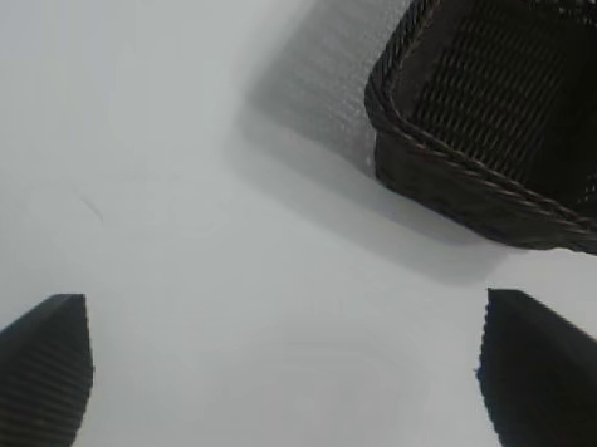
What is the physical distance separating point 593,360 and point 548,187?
1.339ft

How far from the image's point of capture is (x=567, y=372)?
9.5 cm

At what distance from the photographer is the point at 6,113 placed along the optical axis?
449mm

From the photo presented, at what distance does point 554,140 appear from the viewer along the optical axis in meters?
0.494

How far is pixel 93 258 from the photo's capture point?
41.4 centimetres

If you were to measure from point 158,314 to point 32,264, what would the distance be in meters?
0.085

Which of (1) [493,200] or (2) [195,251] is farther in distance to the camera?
(2) [195,251]

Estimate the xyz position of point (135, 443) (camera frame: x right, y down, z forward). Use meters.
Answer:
(-0.092, 0.123, 0.372)

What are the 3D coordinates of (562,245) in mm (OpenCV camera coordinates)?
(159, 13, 395)

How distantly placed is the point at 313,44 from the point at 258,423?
294 mm

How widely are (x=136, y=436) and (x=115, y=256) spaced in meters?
0.110

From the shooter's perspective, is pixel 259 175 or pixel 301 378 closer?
pixel 301 378

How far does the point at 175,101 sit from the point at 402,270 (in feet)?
0.672

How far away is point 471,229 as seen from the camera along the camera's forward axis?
0.458 meters

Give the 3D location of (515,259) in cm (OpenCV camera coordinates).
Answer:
(15.2, 2.5, 45.9)

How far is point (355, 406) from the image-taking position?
0.400 meters

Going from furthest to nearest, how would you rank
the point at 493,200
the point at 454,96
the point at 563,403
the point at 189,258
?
the point at 454,96 > the point at 189,258 > the point at 493,200 > the point at 563,403

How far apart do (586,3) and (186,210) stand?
1.258ft

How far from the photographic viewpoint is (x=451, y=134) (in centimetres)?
48.5

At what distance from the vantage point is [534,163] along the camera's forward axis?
483mm

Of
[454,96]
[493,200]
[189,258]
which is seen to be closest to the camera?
[493,200]

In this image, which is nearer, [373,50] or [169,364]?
[169,364]

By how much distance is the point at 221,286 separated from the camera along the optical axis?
41.8 cm
